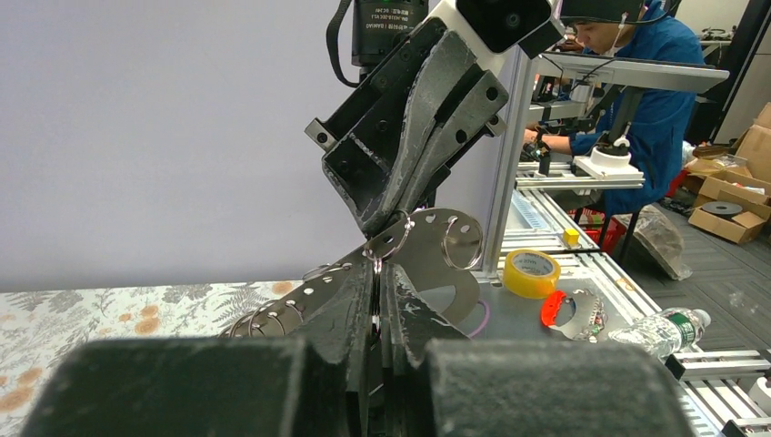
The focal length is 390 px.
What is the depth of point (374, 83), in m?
0.211
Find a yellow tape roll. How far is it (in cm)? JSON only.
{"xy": [531, 269], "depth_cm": 78.4}
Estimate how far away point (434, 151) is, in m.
0.185
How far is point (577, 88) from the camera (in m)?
0.825
